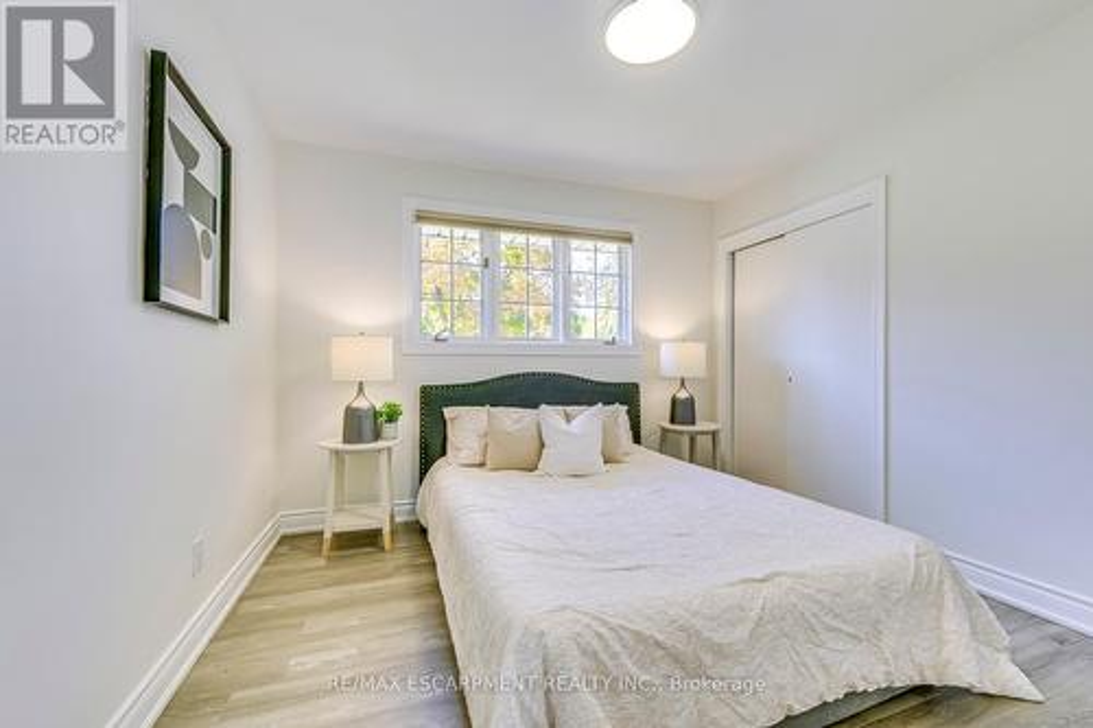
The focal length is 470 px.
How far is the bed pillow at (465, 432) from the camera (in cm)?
294.2
